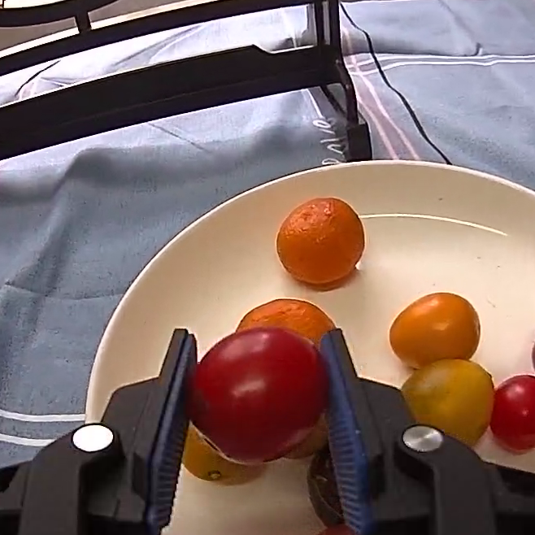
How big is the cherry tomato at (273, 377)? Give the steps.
Real span ≈ 3.1 cm
Edge pixels: (209, 442), (310, 341)
Apparent span = √((310 − 209)² + (442 − 341)²) = 143 px
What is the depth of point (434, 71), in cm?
41.9
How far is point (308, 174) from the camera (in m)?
0.274
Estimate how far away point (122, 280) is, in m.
0.284
